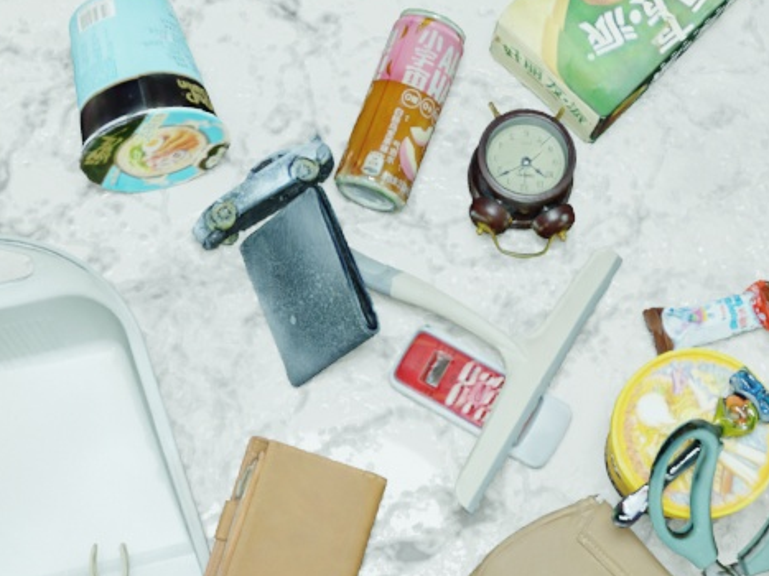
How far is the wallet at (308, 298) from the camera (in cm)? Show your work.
Edges: (278, 210), (338, 361)
True size ≈ 11.7 cm
Size in the image = √((338 - 278)² + (361 - 210)²) = 162 px
Focal length ≈ 1510 px
Distance = focal length · true size / size in the image = 1510 · 11.7 / 162 = 109.1 cm
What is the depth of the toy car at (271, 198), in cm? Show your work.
Edges: (194, 237), (329, 147)
True size ≈ 12.0 cm
Size in the image = √((329 - 194)² + (237 - 147)²) = 162 px
Distance = focal length · true size / size in the image = 1510 · 12.0 / 162 = 111.9 cm
